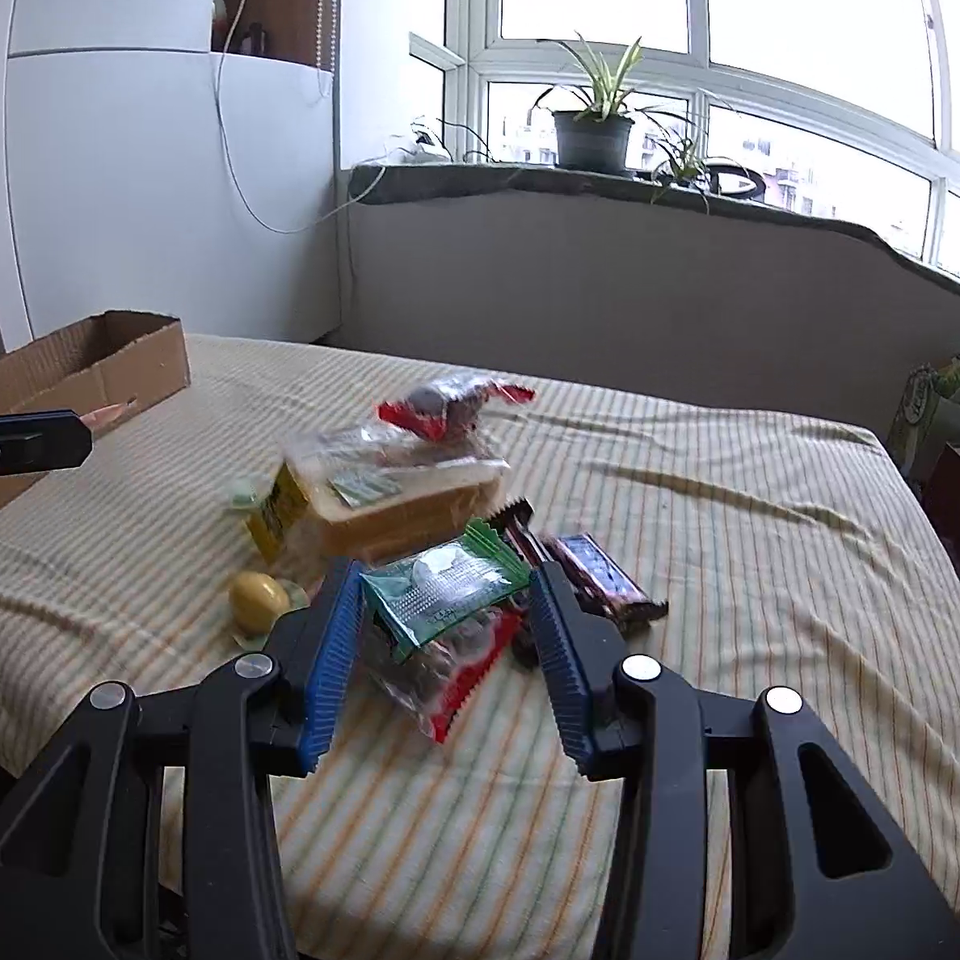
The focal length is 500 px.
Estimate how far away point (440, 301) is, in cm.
87.1
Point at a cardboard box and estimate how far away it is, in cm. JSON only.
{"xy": [116, 356], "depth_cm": 33.6}
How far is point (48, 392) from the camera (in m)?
0.281
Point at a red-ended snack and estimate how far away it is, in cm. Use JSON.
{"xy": [444, 407], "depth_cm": 25.3}
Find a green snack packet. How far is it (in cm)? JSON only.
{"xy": [431, 590], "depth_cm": 11.6}
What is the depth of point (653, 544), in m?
0.255
